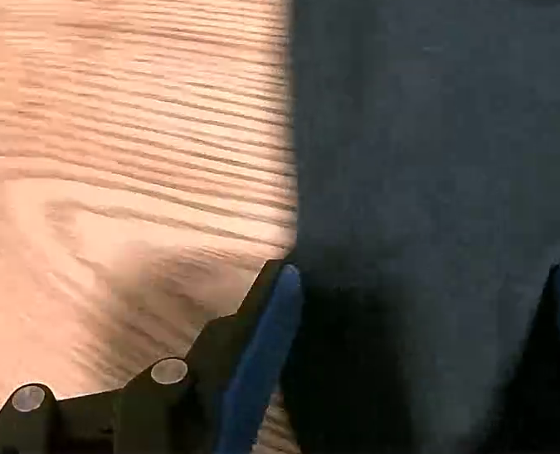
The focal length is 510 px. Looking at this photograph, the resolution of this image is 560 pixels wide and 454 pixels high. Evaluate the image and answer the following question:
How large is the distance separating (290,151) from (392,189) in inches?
1.23

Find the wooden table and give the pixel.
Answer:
[99, 35]

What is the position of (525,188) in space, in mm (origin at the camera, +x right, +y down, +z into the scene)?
(60, -8, 113)

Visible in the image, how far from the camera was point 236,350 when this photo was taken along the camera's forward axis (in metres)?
0.092

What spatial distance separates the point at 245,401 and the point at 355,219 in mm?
59

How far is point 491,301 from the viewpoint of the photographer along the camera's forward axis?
11.4 cm

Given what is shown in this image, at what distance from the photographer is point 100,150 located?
0.166 m

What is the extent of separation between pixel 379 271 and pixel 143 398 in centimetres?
6.7

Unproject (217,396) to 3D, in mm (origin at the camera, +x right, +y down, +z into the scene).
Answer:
(-11, 28, 80)

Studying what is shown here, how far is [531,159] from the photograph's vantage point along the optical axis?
0.371 ft

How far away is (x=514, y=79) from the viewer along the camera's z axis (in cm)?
11.6

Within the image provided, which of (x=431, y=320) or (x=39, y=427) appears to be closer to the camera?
(x=39, y=427)

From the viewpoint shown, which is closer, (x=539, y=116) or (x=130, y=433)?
(x=130, y=433)

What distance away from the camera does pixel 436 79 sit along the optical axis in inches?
4.78

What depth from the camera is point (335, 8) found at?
135mm

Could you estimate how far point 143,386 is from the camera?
0.083 meters

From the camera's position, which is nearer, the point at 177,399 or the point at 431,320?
the point at 177,399

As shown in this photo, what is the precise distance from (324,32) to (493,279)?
82mm
